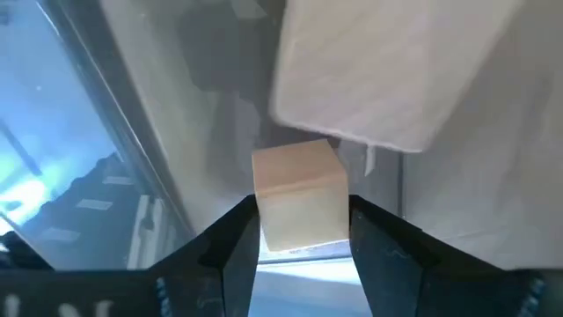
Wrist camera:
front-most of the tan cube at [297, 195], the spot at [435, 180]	tan cube at [297, 195]
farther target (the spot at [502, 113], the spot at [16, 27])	spot at [16, 27]
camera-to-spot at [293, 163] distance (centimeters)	10
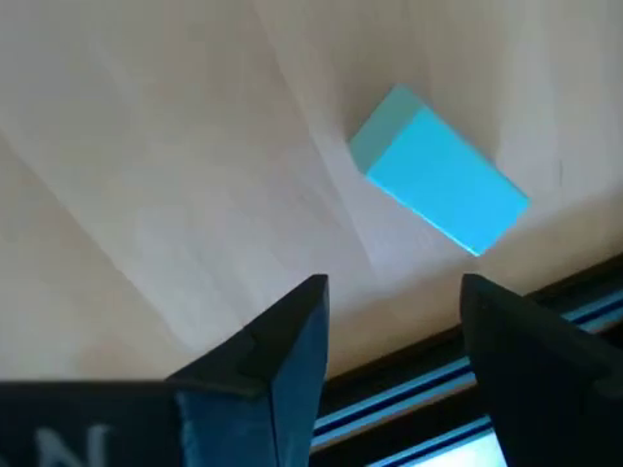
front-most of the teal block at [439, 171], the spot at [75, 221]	teal block at [439, 171]
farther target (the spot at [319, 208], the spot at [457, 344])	spot at [457, 344]
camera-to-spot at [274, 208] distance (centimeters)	17
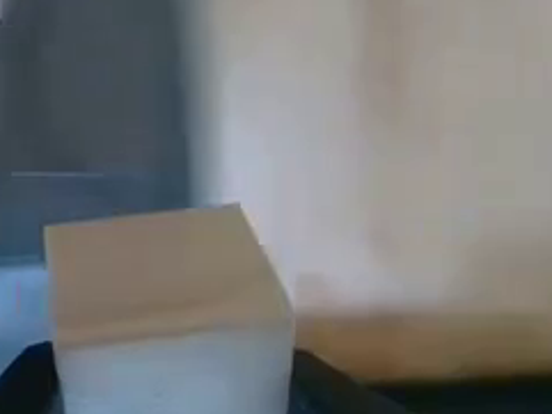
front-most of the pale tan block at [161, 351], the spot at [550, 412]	pale tan block at [161, 351]
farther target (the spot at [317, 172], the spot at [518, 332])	spot at [518, 332]
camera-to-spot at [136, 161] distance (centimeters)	23
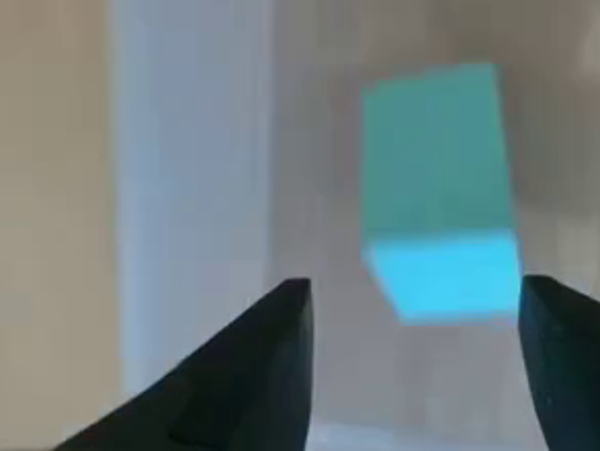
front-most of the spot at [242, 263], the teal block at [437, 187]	teal block at [437, 187]
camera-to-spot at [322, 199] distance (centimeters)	17
